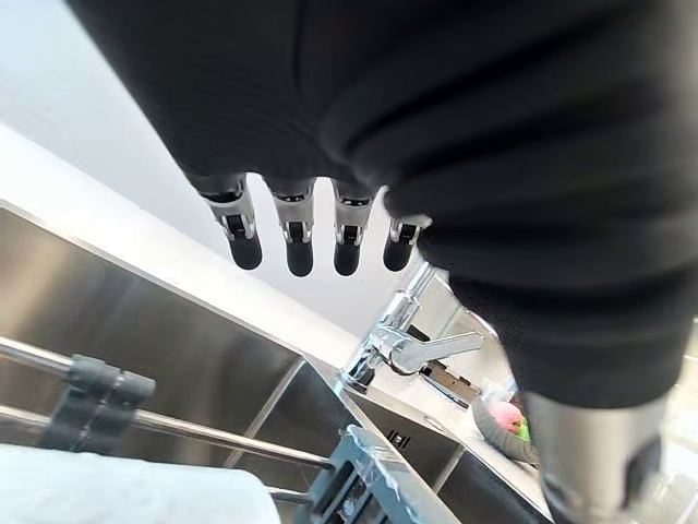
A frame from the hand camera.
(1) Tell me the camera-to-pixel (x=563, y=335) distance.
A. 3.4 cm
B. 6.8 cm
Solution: B
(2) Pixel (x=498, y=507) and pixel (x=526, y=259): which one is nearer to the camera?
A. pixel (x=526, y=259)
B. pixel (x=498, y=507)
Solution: A
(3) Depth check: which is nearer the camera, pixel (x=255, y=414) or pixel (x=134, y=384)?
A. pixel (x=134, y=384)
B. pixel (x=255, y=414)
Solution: A
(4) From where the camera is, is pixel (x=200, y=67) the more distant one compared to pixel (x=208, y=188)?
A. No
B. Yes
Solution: A
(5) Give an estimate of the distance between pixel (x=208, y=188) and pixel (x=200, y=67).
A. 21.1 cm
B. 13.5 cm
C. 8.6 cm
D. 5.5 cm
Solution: D
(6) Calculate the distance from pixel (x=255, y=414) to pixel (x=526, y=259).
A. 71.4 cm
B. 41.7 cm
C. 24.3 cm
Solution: B
